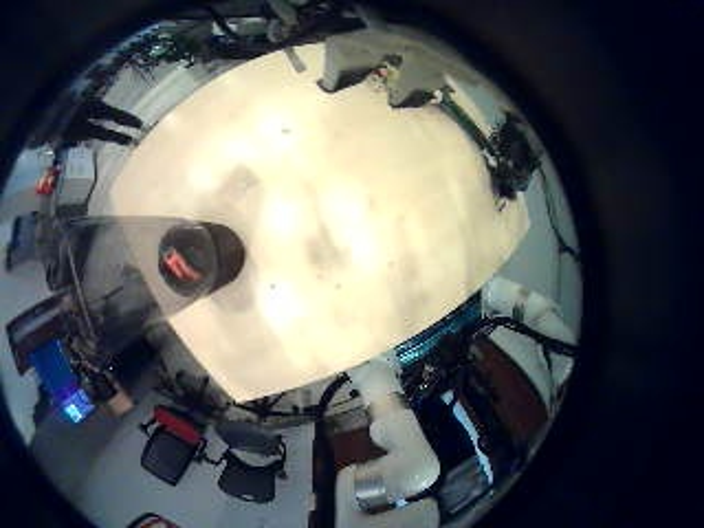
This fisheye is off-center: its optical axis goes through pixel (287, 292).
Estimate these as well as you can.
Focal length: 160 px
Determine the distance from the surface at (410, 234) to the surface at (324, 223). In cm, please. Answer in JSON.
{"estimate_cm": 15.9}
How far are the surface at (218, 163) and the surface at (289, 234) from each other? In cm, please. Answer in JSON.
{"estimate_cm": 19.2}
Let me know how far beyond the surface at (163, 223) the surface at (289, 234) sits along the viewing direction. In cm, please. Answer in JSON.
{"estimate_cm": 14.6}
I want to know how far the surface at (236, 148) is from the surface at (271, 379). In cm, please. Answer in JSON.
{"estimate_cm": 49.5}
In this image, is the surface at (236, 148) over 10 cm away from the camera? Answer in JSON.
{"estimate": true}
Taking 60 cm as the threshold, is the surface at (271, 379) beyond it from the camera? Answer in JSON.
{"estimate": false}
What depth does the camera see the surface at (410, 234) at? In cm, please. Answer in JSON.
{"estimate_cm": 24.0}
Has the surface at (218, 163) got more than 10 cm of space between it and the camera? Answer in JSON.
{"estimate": true}
